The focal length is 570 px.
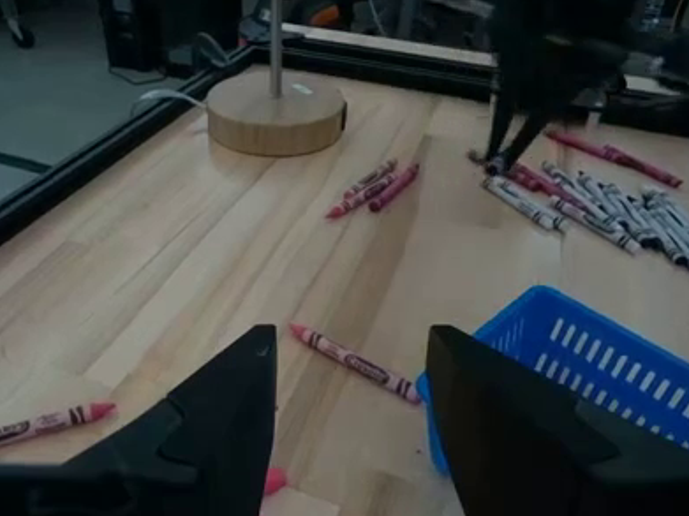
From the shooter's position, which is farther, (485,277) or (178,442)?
(485,277)

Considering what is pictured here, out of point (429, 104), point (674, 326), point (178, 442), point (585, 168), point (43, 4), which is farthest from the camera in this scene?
point (43, 4)

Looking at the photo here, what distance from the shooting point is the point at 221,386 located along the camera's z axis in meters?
0.08

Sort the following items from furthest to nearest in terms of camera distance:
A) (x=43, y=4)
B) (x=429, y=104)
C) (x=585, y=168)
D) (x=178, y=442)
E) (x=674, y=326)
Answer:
(x=43, y=4)
(x=429, y=104)
(x=585, y=168)
(x=674, y=326)
(x=178, y=442)

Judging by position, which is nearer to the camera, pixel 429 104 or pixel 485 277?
pixel 485 277

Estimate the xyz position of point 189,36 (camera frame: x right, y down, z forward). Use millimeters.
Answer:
(-761, -1086, 2736)

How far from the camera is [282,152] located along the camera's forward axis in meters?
0.53

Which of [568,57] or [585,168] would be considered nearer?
[568,57]

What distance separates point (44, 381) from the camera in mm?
310

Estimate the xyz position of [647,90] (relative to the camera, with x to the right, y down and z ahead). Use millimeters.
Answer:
(356, -198, 691)

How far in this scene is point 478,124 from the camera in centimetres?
63.1

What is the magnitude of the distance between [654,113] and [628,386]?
1.474 feet

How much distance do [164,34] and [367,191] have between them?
105.77 inches

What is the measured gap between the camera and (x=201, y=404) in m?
0.07

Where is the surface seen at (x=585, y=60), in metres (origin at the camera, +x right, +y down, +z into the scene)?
(0.128, -0.105, 0.310)

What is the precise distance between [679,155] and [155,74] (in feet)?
9.29

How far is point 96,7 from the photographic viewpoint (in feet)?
12.64

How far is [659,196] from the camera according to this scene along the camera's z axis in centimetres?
51.4

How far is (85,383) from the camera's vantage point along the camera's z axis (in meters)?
0.31

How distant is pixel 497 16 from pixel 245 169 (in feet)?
0.88

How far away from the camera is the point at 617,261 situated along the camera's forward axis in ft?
1.45

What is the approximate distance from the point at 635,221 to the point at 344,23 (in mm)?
2051

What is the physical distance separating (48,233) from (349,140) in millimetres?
297
